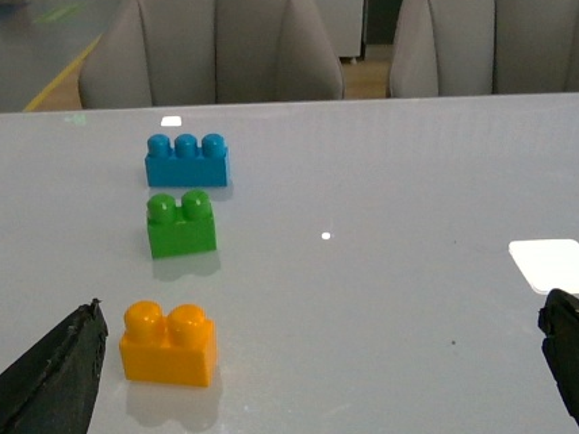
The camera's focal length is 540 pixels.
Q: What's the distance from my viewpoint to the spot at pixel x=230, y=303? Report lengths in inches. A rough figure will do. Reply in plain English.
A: About 19 inches from the camera.
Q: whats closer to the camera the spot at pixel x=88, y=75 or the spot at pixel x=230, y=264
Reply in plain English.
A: Looks like the spot at pixel x=230, y=264.
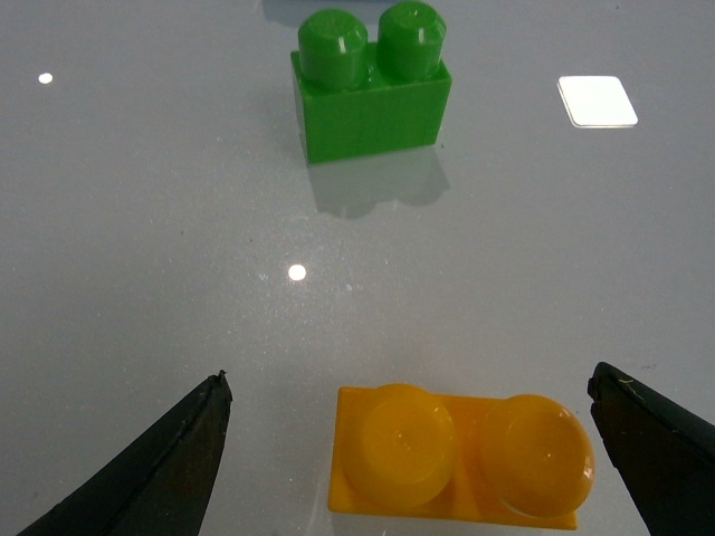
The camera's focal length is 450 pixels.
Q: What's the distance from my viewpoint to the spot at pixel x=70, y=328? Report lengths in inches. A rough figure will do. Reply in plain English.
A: About 7 inches from the camera.
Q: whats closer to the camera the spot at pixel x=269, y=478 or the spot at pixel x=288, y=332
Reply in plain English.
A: Looks like the spot at pixel x=269, y=478.
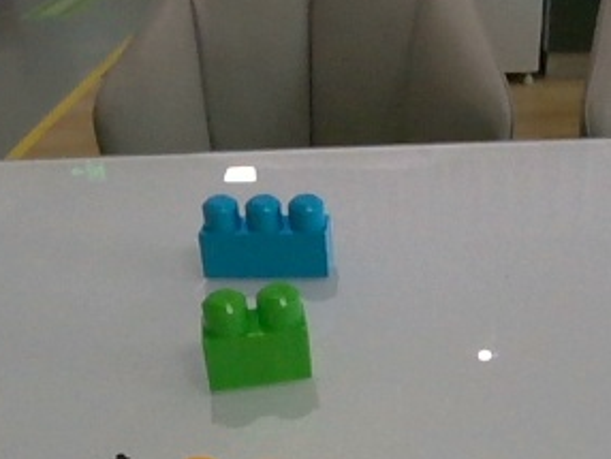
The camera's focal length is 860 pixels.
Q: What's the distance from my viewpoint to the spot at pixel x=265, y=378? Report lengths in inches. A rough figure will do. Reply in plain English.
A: About 21 inches from the camera.
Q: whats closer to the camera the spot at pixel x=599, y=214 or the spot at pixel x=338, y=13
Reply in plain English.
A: Looks like the spot at pixel x=599, y=214.
